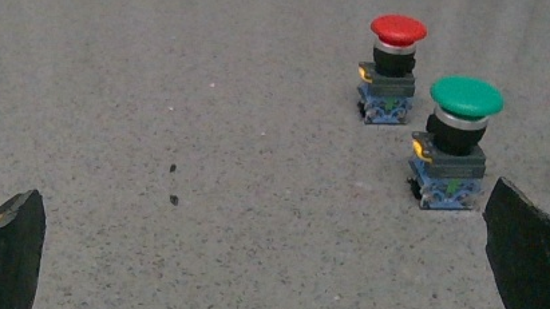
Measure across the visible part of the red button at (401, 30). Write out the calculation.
Real span ≈ 3.6 cm
Opposite edges: (372, 30), (426, 30)
Apparent span = 426 − 372 = 54 px
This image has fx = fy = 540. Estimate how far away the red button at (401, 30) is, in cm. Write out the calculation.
Depth = focal length × real span / apparent span = 540 × 3.6 / 54 = 36.0 cm
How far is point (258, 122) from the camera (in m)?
0.404
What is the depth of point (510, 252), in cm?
9.2
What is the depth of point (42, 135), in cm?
38.8
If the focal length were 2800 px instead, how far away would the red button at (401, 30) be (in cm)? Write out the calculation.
Depth = focal length × real span / apparent span = 2800 × 3.6 / 54 = 186.7 cm
